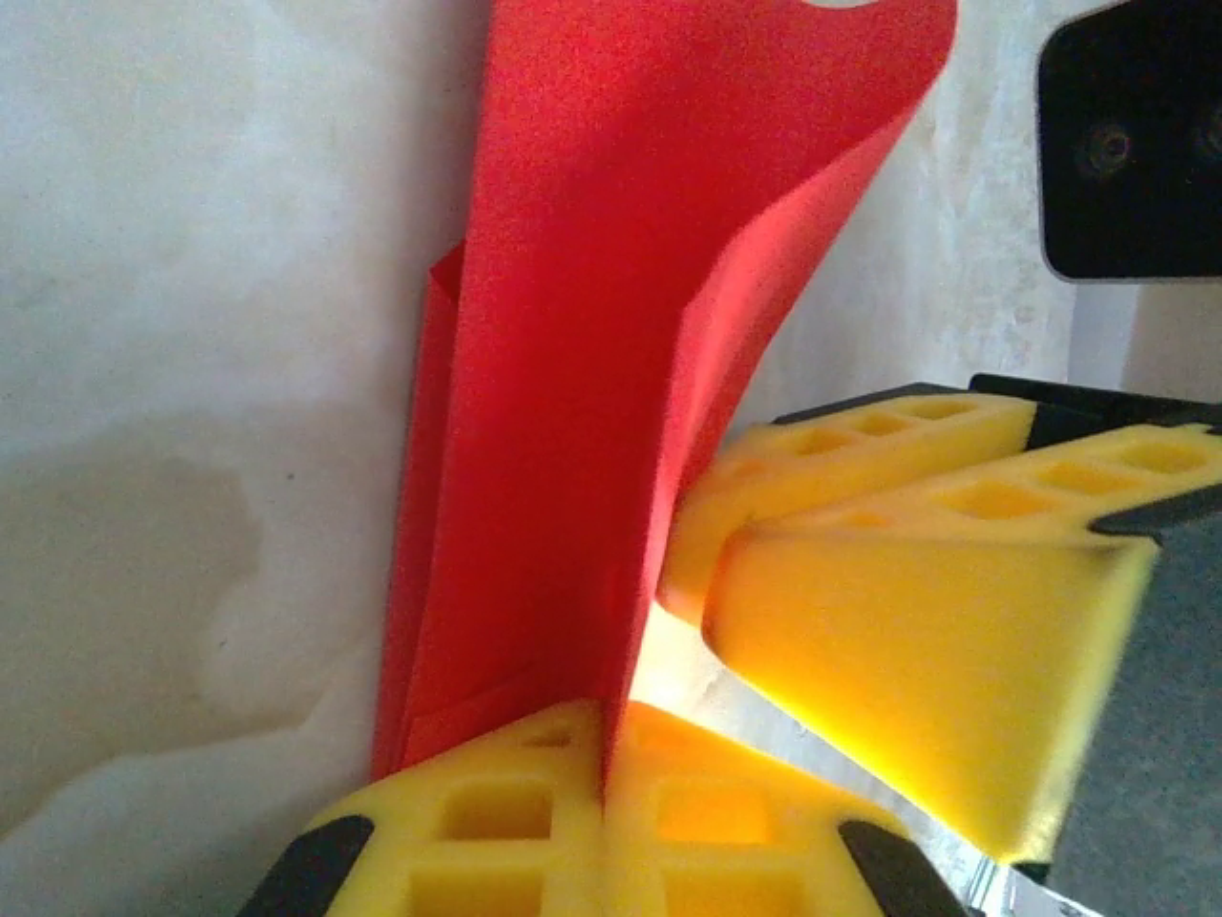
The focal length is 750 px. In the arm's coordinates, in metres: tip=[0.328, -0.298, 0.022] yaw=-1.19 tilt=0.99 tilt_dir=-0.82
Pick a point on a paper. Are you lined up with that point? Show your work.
Paper: pixel (611, 344)
Spot straight below the gripper: (604, 739)
Offset right in the image ≈ -0.008 m
Offset up in the image ≈ 0.048 m
Image right, in the arm's axes = (cos(yaw), sin(yaw)) = (cos(-1.19), sin(-1.19)) = (0.372, -0.928)
Image up, in the arm's axes = (-sin(yaw), cos(yaw)) = (0.928, 0.372)
Move = offset right × image right + offset up × image up = -0.008 × (0.372, -0.928) + 0.048 × (0.928, 0.372) = (0.042, 0.025) m
Goal = tip + move = (0.328, -0.298) + (0.042, 0.025) = (0.370, -0.273) m
Length of the move = √(0.042² + 0.025²) = 0.049 m
Lined up (within 0.02 m)? 0.049 ≥ 0.02, so no
